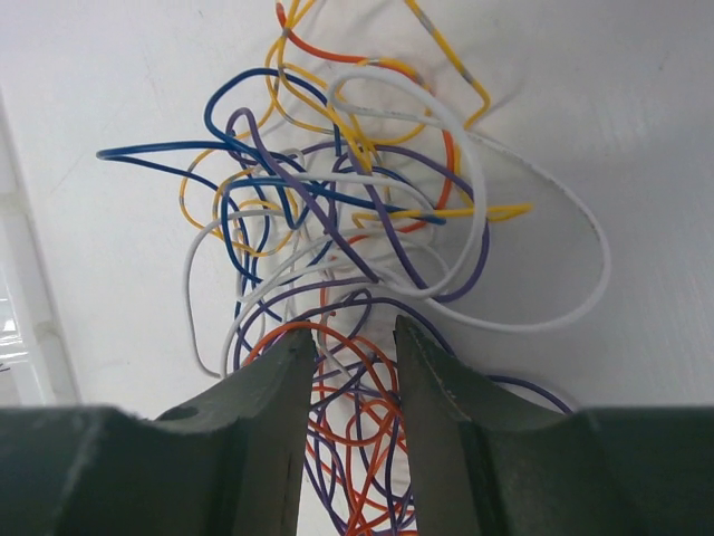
Give me the depth of the spot at 78,323. No need to be exact. That's 37 cm.
Camera distance of the spot at 291,211? No need to be exact. 18 cm, roughly.
How far is the spot at 460,496 from me, looking through this camera? No need to be exact. Looks like 7 cm.
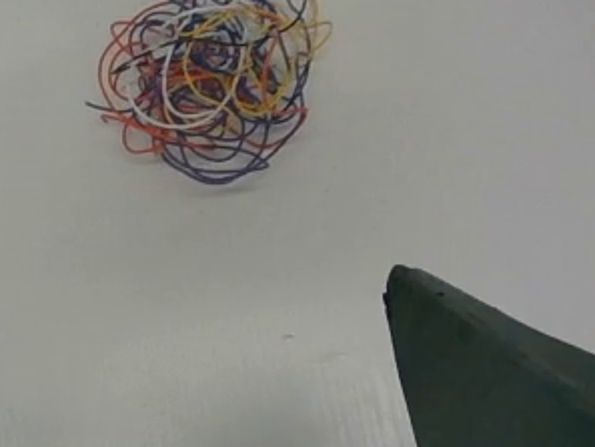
Give me the depth of the spot at 227,165. No need to be exact. That's 48 cm.
Camera distance of the spot at 213,401? No need to be exact. 43 cm, roughly.
How far is the spot at 143,129 from me, looking through this camera? No need to be exact. Looks like 47 cm.
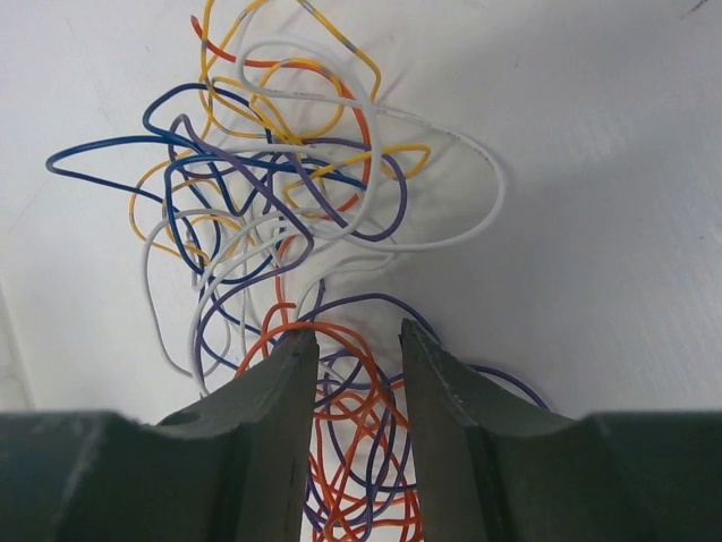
Give me the depth of the spot at 224,195. No need to be exact. That's 20 cm.
Camera distance of the spot at 278,169? No need to be exact. 17 cm, roughly.
How far is the spot at 515,227 from me, looking through this camera? No need to be exact. Looks like 15 cm.
